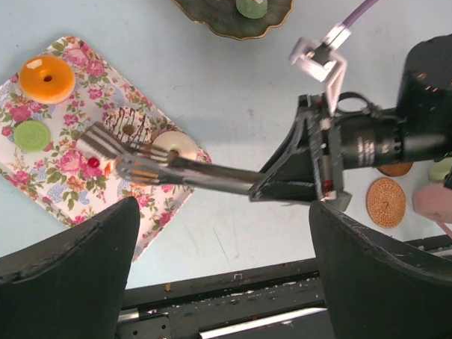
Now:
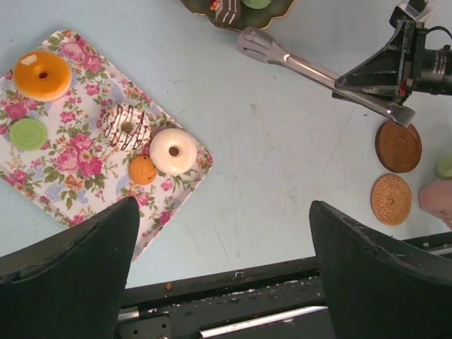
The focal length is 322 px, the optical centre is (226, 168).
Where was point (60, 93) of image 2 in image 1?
[64, 96]
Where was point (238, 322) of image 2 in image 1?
[237, 324]
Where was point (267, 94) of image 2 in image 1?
[264, 99]
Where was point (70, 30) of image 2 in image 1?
[74, 37]
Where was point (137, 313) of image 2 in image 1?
[137, 314]
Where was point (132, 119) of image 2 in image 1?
[134, 121]
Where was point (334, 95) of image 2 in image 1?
hidden
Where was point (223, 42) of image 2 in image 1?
[221, 50]
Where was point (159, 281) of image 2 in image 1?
[158, 282]
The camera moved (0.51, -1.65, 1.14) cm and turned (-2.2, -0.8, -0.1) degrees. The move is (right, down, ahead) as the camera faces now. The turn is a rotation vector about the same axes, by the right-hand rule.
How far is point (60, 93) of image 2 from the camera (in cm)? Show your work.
In image 1: (64, 96)
Lens distortion: small
Corrected for the turn = (64, 96) rotated by (2.2, 0.8, 0.1) degrees = (68, 83)
Parallax in y = 83 - 93 = -10 px
Pixels from centre = 83 - 168 = -85 px
Depth = (focal length · move down - pixels from centre · move ahead) / parallax = (322 · (-1.65) - (-85) · 1.14) / (-10) = (-531.3 - (-96.9)) / (-10) = -434.4 / (-10) = 43.4 cm
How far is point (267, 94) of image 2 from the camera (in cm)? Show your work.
In image 1: (264, 99)
Lens distortion: small
Corrected for the turn = (264, 99) rotated by (2.2, 0.8, 0.1) degrees = (269, 86)
Parallax in y = 86 - 94 = -8 px, too small to triangulate
Depth ≈ 56.0 cm
